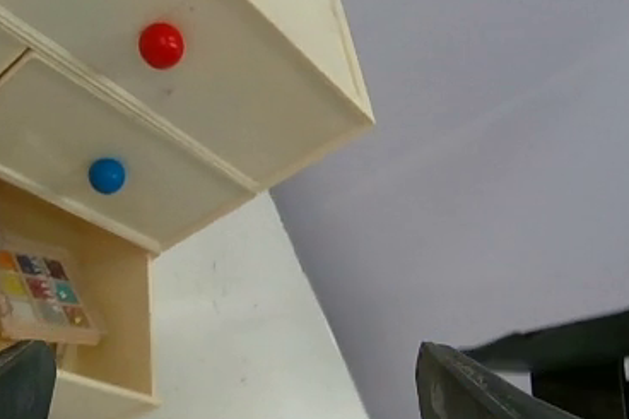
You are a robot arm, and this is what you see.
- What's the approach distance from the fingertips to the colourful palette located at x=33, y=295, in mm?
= 158
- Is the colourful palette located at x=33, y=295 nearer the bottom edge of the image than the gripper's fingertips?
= no
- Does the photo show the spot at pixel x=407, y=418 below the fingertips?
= yes
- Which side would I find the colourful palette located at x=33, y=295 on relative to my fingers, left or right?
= left
